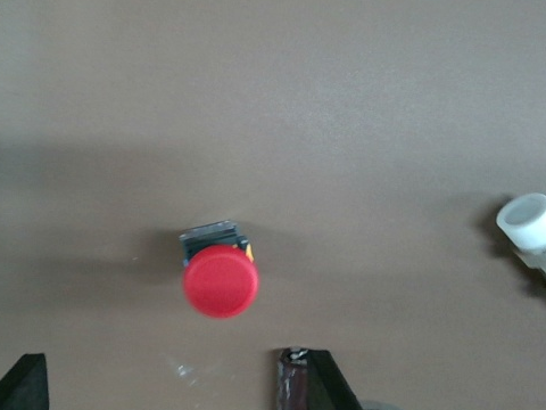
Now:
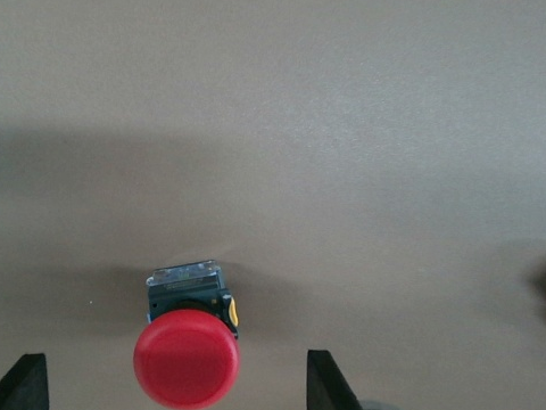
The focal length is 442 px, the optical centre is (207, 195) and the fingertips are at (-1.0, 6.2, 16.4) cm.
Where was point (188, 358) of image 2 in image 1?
[221, 279]
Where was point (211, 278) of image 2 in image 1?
[230, 230]
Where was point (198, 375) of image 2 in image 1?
[228, 290]
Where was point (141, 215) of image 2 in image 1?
[172, 187]
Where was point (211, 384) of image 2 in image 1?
[238, 296]
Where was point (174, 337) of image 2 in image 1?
[209, 265]
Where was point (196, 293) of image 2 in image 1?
[220, 240]
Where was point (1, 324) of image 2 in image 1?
[65, 279]
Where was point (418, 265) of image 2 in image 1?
[388, 217]
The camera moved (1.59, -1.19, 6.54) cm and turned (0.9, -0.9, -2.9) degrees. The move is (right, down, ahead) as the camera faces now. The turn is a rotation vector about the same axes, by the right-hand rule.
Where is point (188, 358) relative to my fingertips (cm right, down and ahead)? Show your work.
In image 1: (221, 279)
Lens distortion: small
With the camera's turn undone = (221, 279) rotated by (-0.9, 0.9, 2.9) degrees = (224, 287)
Shift in y = 287 - 358 = -71 px
Pixels from centre = 287 - 195 = 92 px
Depth = (focal length × move down - pixels from centre × move ahead) / shift = (442 × (-1.19) - 92 × 6.54) / (-71) = (-525.98 - 601.68) / (-71) = -1127.66 / (-71) = 15.9 cm
Right of the camera = (x - centre x) × depth / focal length = (188 - 207) × 15.9 / 442 = -0.7 cm
Down from the camera = (y - centre y) × depth / focal length = (358 - 195) × 15.9 / 442 = 5.9 cm
From the fingertips = (right, down, depth) - fingertips = (-0.7, 5.9, 15.9) - (-1.0, 6.2, 16.4) = (0.3, -0.3, -0.5) cm
Would closing now pinch that exact spot? yes
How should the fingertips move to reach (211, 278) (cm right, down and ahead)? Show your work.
In image 1: (230, 230)
Lens distortion: small
With the camera's turn undone = (230, 230) rotated by (-0.9, 0.9, 2.9) degrees = (235, 238)
Shift in y = 238 - 278 = -40 px
Pixels from centre = 238 - 195 = 43 px
Depth = (focal length × move down - pixels from centre × move ahead) / shift = (442 × (-1.19) - 43 × 6.54) / (-40) = (-525.98 - 281.22) / (-40) = -807.2 / (-40) = 20.2 cm
Right of the camera = (x - centre x) × depth / focal length = (211 - 207) × 20.2 / 442 = 0.2 cm
Down from the camera = (y - centre y) × depth / focal length = (278 - 195) × 20.2 / 442 = 3.8 cm
From the fingertips = (right, down, depth) - fingertips = (0.2, 3.8, 20.2) - (-1.0, 6.2, 16.4) = (1.2, -2.4, 3.8) cm
Would closing now pinch that exact spot? no
